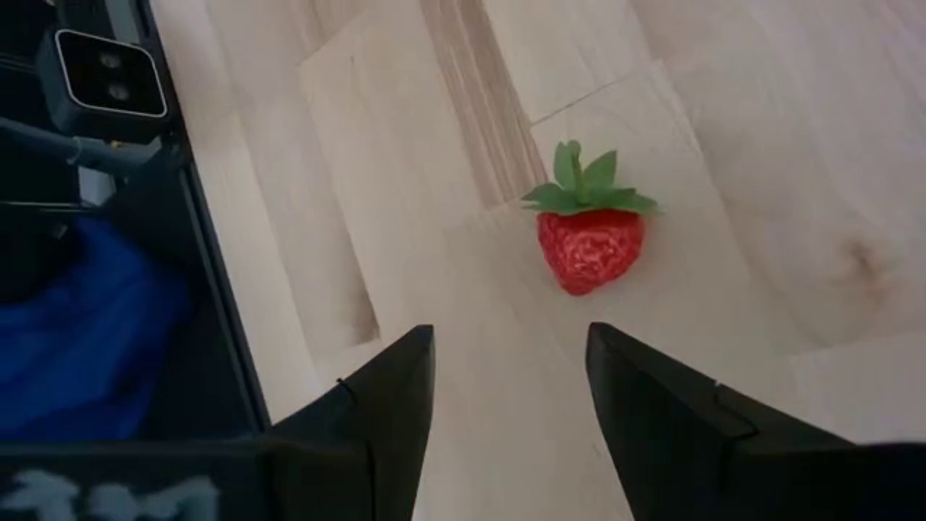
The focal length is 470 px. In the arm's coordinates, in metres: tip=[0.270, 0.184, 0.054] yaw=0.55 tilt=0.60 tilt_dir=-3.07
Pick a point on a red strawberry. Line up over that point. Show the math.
Red strawberry: at (592, 242)
Spot straight below the gripper: (585, 303)
Offset right in the image ≈ 0.010 m
Offset up in the image ≈ 0.022 m
Image right, in the arm's axes = (cos(yaw), sin(yaw)) = (cos(0.55), sin(0.55)) = (0.853, 0.523)
Image up, in the arm's axes = (-sin(yaw), cos(yaw)) = (-0.523, 0.853)
Move = offset right * image right + offset up * image up = 0.010 * (0.853, 0.523) + 0.022 * (-0.523, 0.853) = (-0.003, 0.024) m
Target = tip + move = (0.270, 0.184) + (-0.003, 0.024) = (0.267, 0.208) m
Length of the move = sqrt((-0.003)^2 + 0.024^2) = 0.024 m
Already lined up (within 0.02 m)? 0.024 >= 0.02, so no
